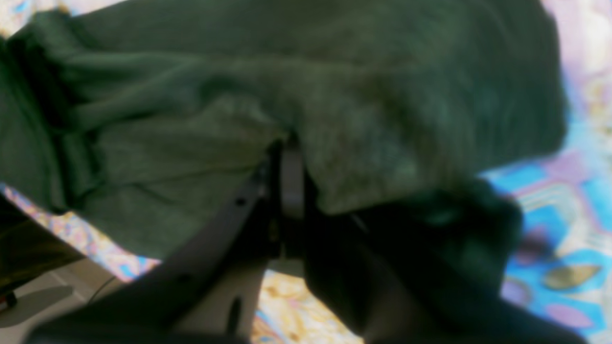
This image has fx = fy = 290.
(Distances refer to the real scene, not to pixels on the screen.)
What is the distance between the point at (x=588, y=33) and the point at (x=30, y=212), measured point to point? Straight line: 0.498 m.
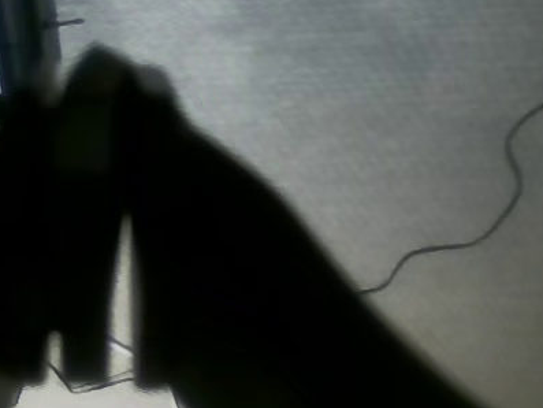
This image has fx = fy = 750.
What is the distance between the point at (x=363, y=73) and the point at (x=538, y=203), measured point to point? Straight line: 0.251 m.
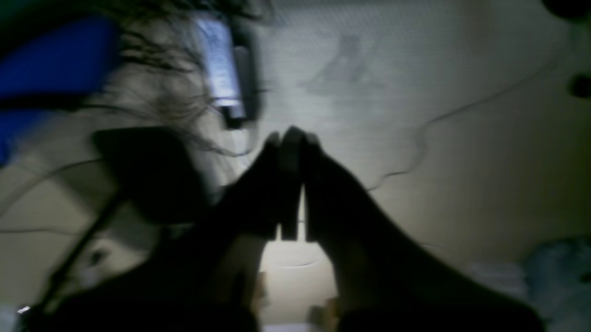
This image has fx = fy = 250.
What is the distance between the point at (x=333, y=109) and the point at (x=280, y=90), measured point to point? Straight line: 0.060 m.
